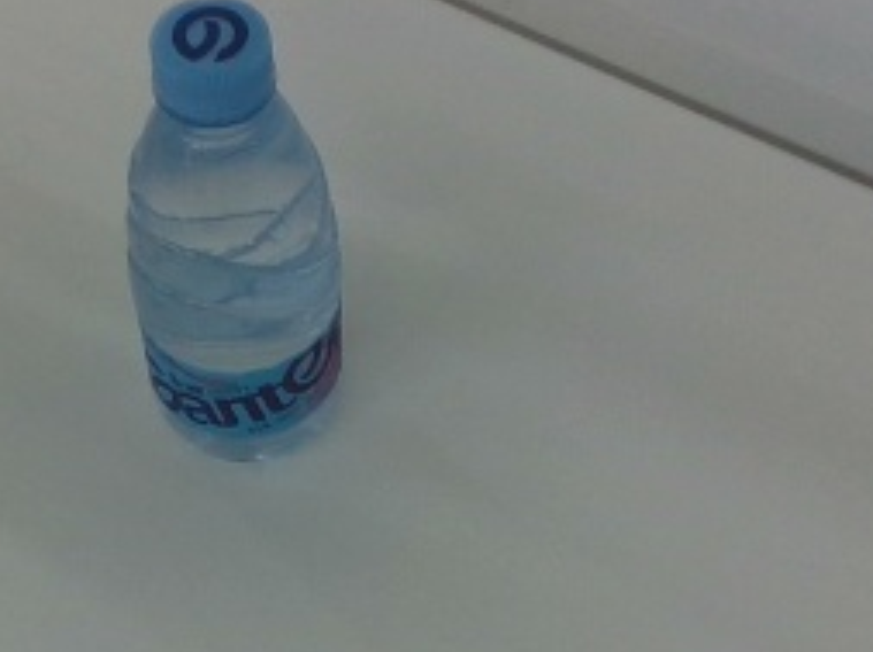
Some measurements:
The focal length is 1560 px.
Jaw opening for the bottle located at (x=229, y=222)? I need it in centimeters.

6 centimeters

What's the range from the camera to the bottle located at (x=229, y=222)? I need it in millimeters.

444 millimeters

